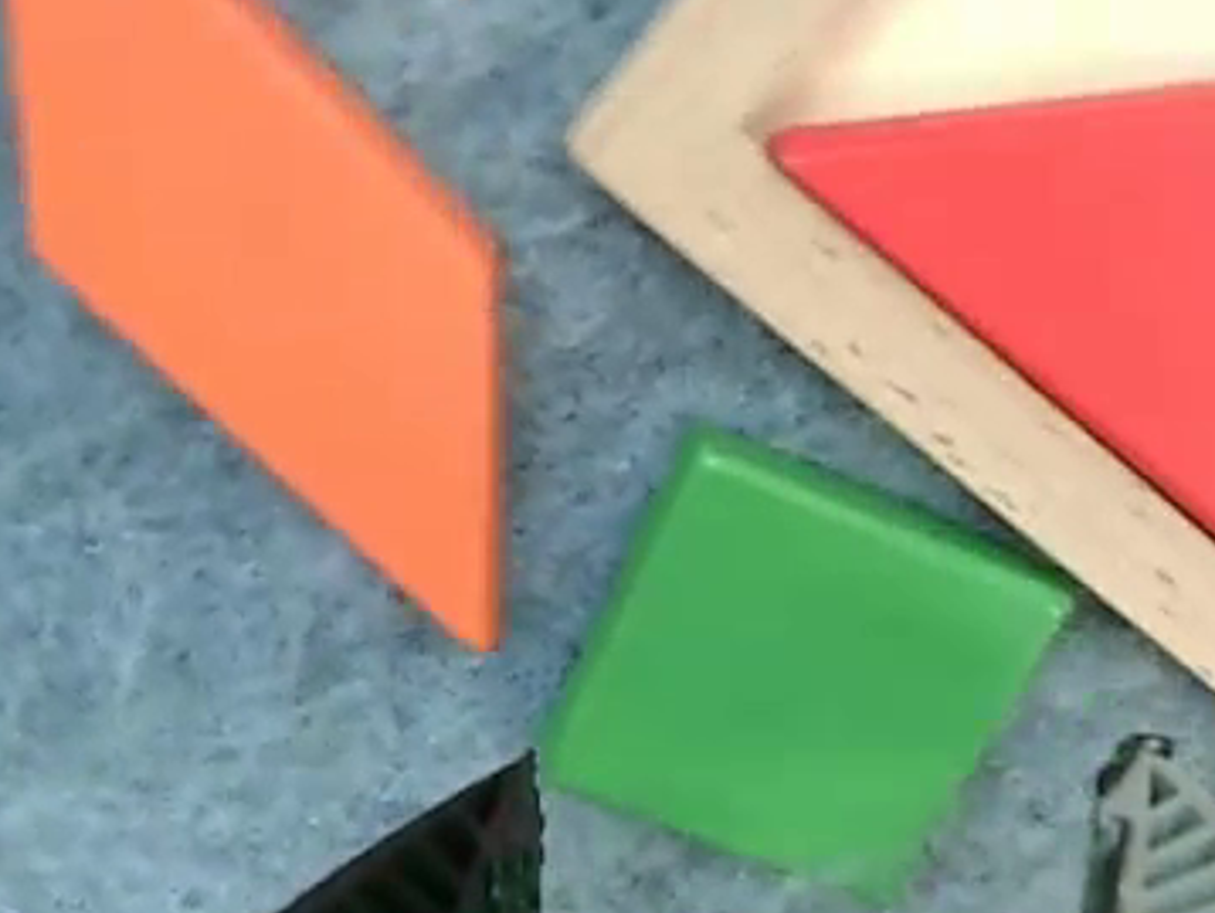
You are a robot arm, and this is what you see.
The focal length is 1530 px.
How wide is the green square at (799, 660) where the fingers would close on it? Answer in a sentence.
The width of the green square at (799, 660) is 3.6 cm.
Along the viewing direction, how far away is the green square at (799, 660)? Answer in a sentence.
The z-distance from the camera to the green square at (799, 660) is 13.3 cm.
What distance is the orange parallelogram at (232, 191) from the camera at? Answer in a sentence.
The distance between the lens and the orange parallelogram at (232, 191) is 11.5 cm.
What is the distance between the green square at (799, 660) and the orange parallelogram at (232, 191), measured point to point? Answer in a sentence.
Measured point to point, the green square at (799, 660) and the orange parallelogram at (232, 191) are 6.0 cm apart.
